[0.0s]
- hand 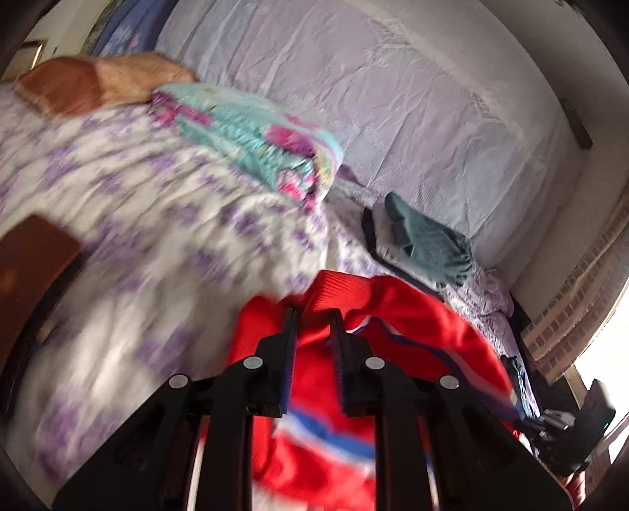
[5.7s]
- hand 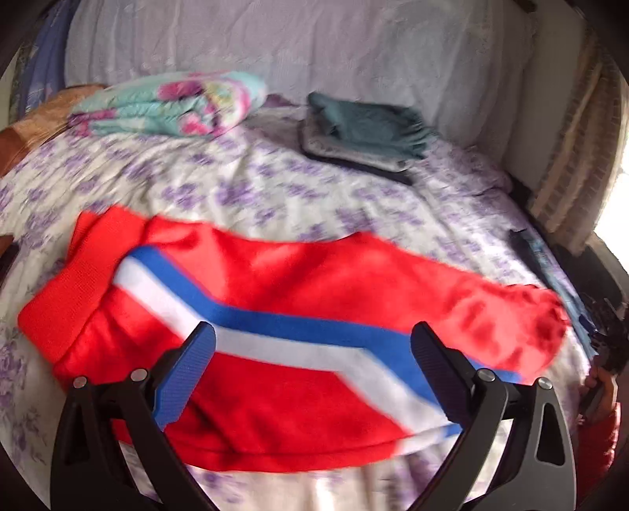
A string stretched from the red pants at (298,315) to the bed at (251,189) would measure 19 cm.
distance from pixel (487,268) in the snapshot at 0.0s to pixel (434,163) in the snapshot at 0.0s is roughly 53 cm
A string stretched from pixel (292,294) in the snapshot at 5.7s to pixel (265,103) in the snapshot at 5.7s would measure 75 cm.
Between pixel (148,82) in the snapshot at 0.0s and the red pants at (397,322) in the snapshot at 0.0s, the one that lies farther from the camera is pixel (148,82) in the snapshot at 0.0s.
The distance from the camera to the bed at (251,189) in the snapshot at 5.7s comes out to 28 cm.
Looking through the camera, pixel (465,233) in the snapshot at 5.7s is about 39 cm away.
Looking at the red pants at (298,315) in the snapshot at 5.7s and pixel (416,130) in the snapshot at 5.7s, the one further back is pixel (416,130) in the snapshot at 5.7s.
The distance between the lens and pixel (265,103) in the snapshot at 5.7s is 67 cm.
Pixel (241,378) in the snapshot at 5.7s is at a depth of 12 cm.
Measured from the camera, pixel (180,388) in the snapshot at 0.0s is 6 cm away.
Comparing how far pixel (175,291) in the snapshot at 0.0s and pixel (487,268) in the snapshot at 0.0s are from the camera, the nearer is pixel (175,291) in the snapshot at 0.0s.
